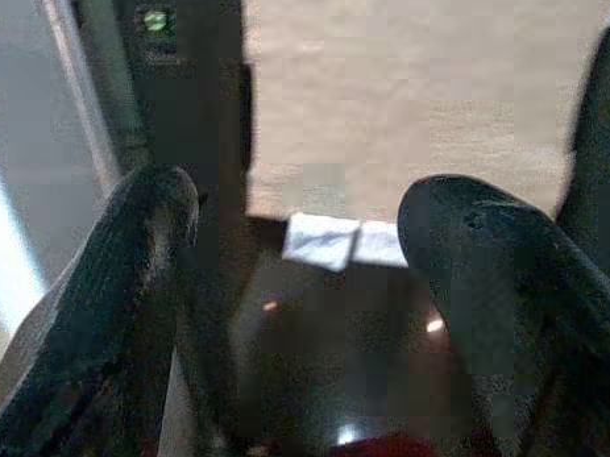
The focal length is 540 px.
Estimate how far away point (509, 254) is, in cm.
6.9
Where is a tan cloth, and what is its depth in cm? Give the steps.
Position in the image: (420, 44)
Endpoints: (254, 70), (593, 48)
Size in pixels = √((593 − 254)² + (70 − 48)²) = 340 px
Actual size ≈ 25.7 cm
Distance from the camera = focal length × actual size ÷ size in pixels = 540 × 25.7 ÷ 340 = 40.8 cm
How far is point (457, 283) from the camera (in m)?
0.082
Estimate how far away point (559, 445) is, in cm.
6.2
